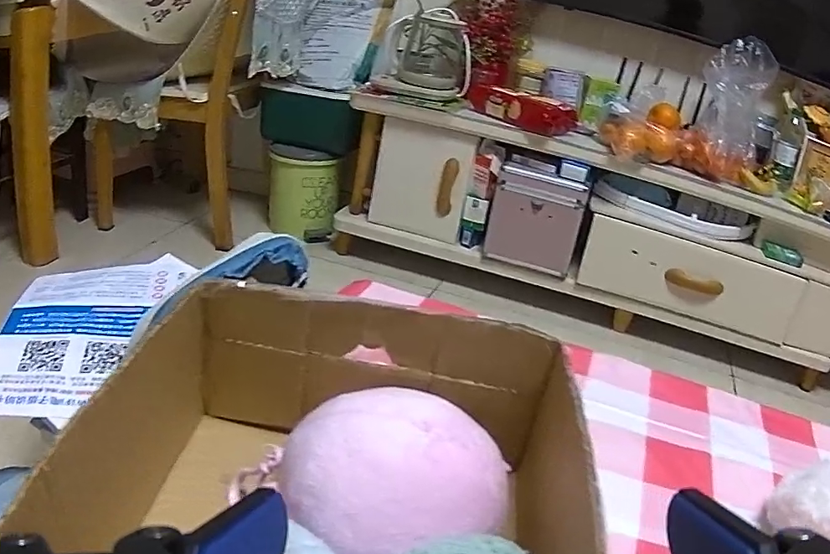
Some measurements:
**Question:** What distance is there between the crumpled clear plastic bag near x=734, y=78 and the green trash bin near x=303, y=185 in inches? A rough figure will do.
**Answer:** 40 inches

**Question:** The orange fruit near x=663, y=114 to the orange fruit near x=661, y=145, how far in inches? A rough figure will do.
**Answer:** 3 inches

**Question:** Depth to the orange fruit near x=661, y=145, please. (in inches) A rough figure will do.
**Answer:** 47 inches

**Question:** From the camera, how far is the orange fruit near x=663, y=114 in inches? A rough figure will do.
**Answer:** 48 inches

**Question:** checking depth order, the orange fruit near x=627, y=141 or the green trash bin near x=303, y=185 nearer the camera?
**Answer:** the orange fruit

